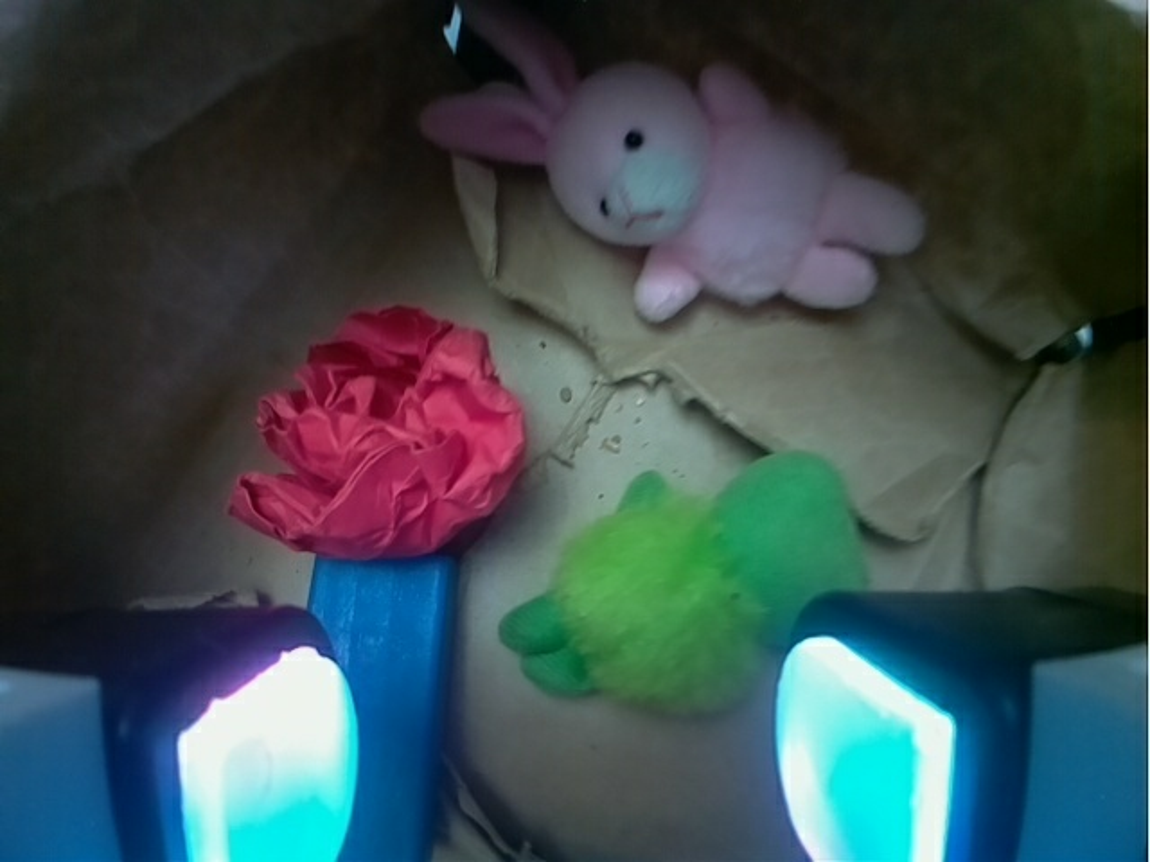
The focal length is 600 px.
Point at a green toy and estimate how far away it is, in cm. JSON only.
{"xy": [660, 611], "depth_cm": 10.7}
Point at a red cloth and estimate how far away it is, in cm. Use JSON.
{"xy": [401, 439], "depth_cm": 9.8}
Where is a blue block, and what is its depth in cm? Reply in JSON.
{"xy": [385, 611], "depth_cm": 12.1}
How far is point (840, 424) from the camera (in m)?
0.131
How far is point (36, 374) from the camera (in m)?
0.112
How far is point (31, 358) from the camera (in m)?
0.109
